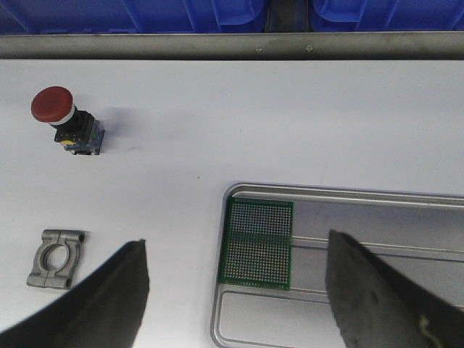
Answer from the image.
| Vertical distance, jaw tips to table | 20.7 cm |
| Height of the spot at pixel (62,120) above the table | 6.5 cm |
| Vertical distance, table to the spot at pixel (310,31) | 2.8 cm |
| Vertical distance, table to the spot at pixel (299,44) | 1.8 cm |
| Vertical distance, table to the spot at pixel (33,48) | 1.5 cm |
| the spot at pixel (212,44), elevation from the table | 1.9 cm |
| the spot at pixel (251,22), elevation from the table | 4.1 cm |
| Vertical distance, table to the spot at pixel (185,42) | 2.3 cm |
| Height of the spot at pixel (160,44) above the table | 2.0 cm |
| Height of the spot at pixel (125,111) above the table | 0.0 cm |
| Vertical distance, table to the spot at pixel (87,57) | 0.0 cm |
